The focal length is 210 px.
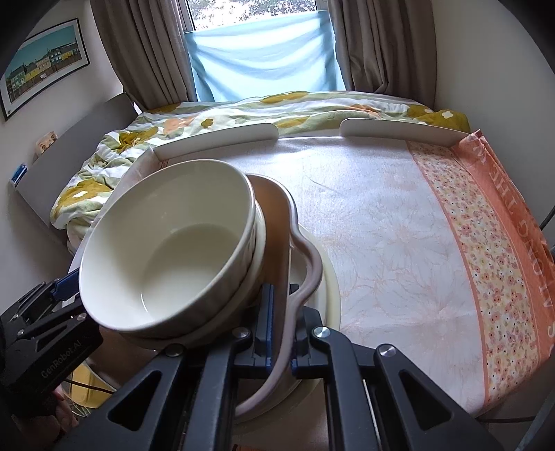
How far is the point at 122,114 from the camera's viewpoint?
3.290 feet

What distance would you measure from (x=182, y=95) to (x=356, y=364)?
1.685 m

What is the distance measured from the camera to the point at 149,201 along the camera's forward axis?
5.24 inches

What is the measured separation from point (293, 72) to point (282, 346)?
1.562 meters

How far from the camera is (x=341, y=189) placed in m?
0.243

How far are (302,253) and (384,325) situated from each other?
0.107 m

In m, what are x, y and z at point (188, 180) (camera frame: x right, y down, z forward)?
(-0.063, -0.039, 0.136)

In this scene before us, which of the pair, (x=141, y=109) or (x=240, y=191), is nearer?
(x=240, y=191)

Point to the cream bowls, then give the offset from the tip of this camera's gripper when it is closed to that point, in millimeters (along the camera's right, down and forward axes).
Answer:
(167,243), offset (-84, -32, 14)

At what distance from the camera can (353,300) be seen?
0.160 metres

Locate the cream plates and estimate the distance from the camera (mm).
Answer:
(330, 277), 139 mm

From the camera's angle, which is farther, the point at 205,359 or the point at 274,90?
the point at 274,90

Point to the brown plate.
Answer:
(277,221)

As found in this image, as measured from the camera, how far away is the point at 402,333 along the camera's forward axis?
0.441 feet

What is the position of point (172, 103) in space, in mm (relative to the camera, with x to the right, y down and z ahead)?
(-773, -977, 1188)

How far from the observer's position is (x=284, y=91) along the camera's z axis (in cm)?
122.1

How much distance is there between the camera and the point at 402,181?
0.237 m

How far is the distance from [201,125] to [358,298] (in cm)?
104.2

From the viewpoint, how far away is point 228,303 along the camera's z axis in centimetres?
8.3

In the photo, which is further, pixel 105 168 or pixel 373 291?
pixel 105 168
